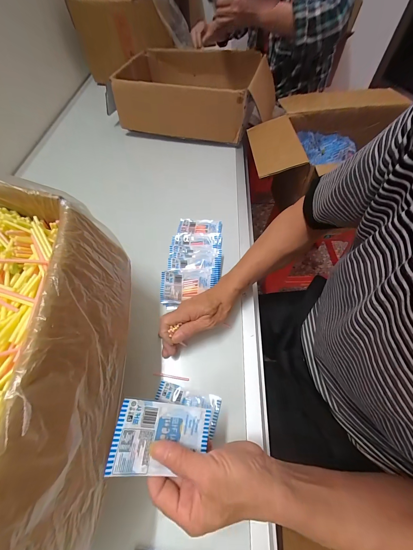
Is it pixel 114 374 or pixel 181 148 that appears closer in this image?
pixel 114 374

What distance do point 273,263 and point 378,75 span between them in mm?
2433

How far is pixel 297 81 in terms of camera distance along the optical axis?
1.090 metres

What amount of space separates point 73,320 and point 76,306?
0.58 inches

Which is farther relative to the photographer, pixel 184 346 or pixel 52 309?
pixel 184 346

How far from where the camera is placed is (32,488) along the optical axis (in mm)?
157

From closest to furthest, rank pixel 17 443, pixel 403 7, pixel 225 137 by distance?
pixel 17 443, pixel 225 137, pixel 403 7

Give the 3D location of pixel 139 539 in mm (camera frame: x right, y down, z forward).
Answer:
(-105, 413, 351)

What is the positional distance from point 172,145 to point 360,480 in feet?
3.220

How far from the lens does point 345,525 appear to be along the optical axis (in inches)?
8.39

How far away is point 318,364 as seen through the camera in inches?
14.79

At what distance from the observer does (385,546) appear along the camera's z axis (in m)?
0.204

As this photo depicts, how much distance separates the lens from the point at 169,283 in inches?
17.63

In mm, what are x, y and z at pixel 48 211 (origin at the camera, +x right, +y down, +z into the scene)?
(-194, -79, 276)

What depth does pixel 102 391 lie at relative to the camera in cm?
24.4

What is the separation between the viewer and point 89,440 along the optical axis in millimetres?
218

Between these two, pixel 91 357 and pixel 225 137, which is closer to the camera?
pixel 91 357

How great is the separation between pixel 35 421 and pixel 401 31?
2848 millimetres

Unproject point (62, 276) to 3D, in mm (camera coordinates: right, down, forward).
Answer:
(-144, 2, 225)

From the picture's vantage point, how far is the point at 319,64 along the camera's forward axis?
1.035 m

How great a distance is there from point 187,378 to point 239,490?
0.632 ft

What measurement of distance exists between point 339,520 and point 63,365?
0.977 feet

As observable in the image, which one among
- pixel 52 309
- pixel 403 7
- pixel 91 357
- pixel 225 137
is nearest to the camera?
pixel 52 309
